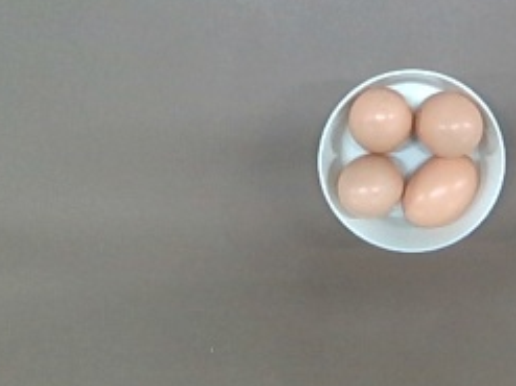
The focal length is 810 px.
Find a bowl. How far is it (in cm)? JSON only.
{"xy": [393, 232], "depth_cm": 53.5}
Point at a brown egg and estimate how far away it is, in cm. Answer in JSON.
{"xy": [439, 193], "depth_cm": 51.2}
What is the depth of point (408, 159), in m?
0.54
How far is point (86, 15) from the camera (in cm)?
55.2
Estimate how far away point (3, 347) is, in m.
0.59
